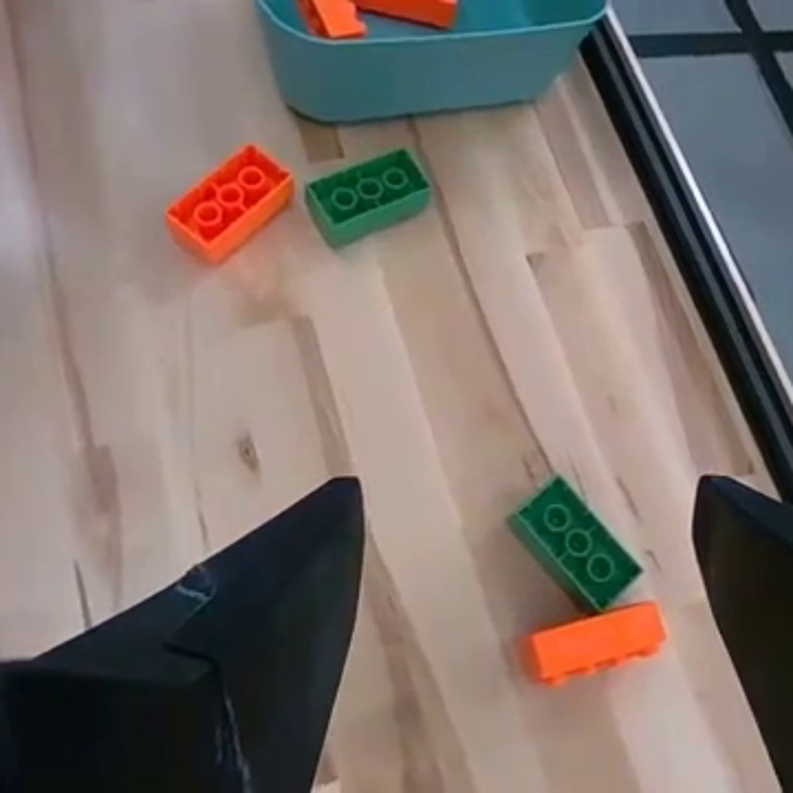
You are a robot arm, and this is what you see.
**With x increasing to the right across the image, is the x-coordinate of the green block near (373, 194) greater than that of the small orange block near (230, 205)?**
Yes

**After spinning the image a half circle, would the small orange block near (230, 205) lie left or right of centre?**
Right

